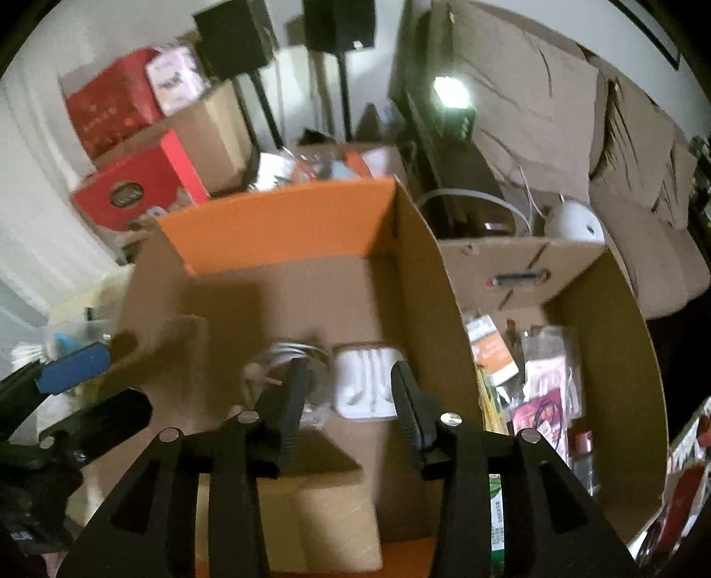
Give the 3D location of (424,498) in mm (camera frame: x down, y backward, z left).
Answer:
(162, -168, -61)

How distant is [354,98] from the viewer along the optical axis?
77.9cm

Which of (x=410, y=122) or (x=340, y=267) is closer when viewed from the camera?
(x=340, y=267)

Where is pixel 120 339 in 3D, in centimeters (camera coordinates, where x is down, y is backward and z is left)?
(3.6, -16.3, 18.5)

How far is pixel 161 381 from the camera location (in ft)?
0.667

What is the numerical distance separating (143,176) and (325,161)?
0.431 metres

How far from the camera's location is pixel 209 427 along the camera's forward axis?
0.205 metres

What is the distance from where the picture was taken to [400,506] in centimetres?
16.6

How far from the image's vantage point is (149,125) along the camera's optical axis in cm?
41.1

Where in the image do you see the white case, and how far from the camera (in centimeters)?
(367, 385), 20.7 centimeters

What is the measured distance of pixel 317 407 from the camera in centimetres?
20.0

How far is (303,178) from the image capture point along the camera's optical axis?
588 mm

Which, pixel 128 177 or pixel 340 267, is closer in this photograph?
pixel 340 267

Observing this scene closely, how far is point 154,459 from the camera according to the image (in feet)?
0.169

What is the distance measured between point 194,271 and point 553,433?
0.454m

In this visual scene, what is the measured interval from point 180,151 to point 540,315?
760mm

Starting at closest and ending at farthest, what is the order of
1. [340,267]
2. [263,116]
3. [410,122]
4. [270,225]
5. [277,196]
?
[277,196] → [270,225] → [340,267] → [410,122] → [263,116]

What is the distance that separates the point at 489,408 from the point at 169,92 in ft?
2.614
